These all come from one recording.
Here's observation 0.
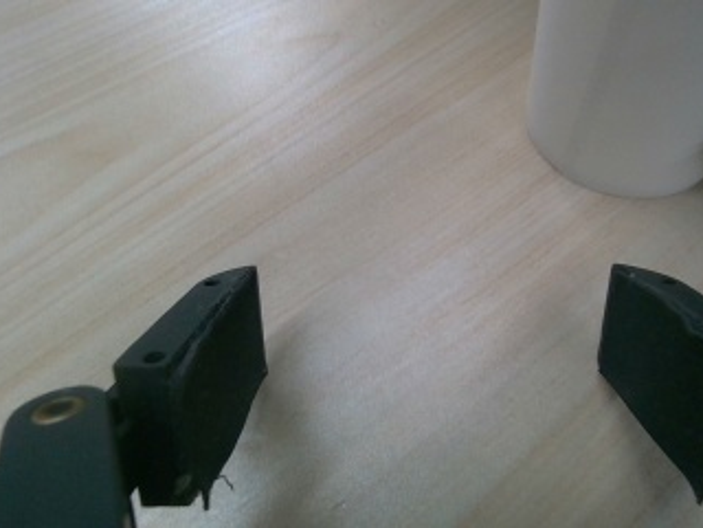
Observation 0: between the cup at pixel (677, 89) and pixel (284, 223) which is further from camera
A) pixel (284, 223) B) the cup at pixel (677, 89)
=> A
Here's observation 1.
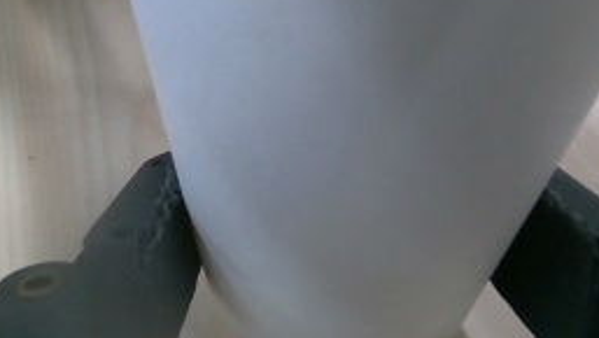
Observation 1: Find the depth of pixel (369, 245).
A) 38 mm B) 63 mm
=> B
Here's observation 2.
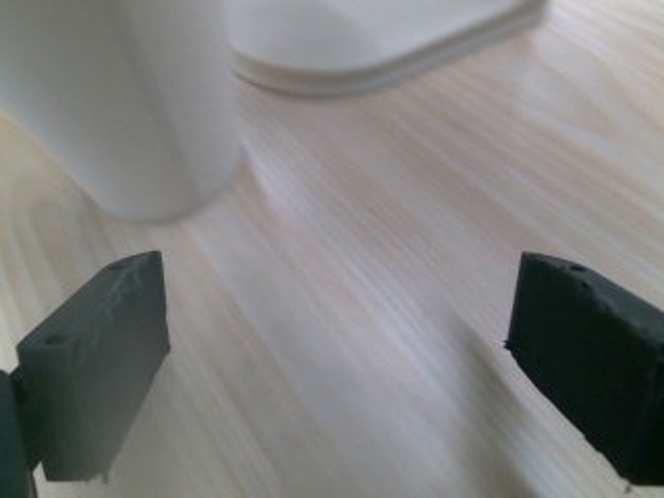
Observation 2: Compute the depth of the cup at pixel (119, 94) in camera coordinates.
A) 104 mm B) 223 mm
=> A
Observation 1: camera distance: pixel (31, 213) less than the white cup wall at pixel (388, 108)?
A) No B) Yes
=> A
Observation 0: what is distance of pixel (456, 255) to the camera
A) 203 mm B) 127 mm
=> B
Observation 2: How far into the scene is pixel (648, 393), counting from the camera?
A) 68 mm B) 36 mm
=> A
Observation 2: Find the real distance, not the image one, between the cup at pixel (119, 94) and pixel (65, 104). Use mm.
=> 13 mm
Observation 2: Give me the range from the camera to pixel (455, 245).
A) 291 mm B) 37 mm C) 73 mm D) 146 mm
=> D
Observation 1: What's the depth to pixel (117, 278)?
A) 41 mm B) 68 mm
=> B
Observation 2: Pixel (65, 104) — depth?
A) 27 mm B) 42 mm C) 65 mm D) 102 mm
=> D
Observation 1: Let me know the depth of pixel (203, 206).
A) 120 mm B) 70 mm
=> B
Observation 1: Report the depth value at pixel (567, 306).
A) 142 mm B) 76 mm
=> B
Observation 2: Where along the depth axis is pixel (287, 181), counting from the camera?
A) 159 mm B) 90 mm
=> A
